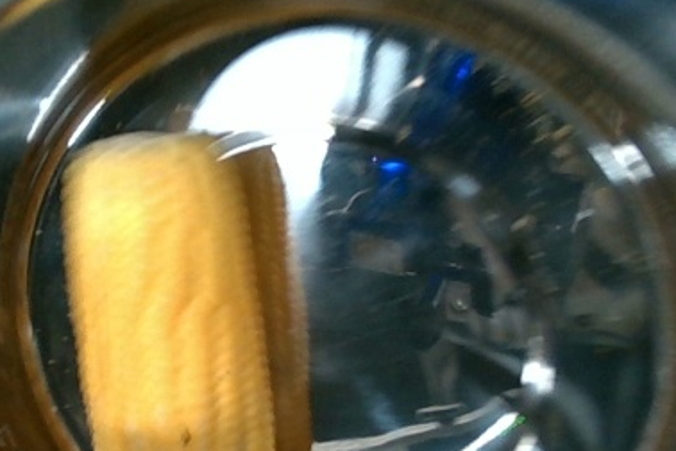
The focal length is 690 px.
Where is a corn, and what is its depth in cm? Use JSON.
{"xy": [156, 222], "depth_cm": 13.5}
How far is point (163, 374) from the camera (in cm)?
14.1
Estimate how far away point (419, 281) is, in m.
0.226
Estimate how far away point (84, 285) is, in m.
0.141
